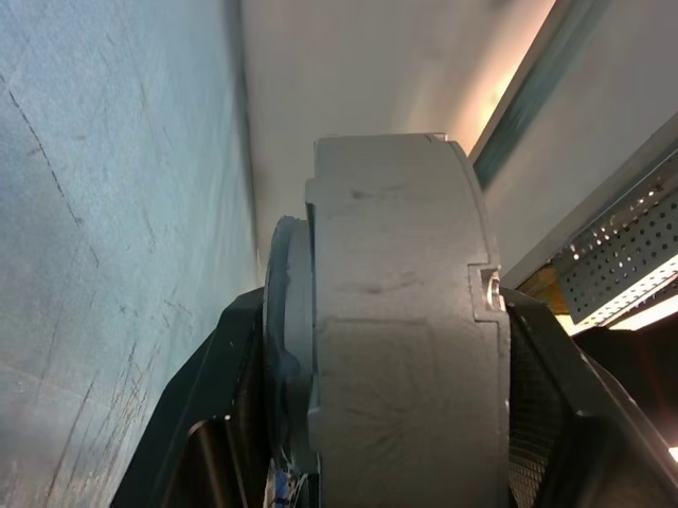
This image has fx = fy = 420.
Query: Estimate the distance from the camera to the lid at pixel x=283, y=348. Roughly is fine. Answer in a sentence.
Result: Along the camera's viewing axis, the lid at pixel x=283, y=348 is 0.07 m out.
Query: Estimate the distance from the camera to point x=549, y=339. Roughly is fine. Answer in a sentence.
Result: Along the camera's viewing axis, point x=549, y=339 is 0.07 m out.
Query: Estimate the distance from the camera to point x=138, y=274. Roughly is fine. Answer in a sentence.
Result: Along the camera's viewing axis, point x=138, y=274 is 0.20 m out.
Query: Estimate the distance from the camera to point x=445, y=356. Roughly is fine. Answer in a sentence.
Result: Along the camera's viewing axis, point x=445, y=356 is 0.06 m out.
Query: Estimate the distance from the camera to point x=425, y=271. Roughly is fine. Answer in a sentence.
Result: Along the camera's viewing axis, point x=425, y=271 is 0.07 m out.
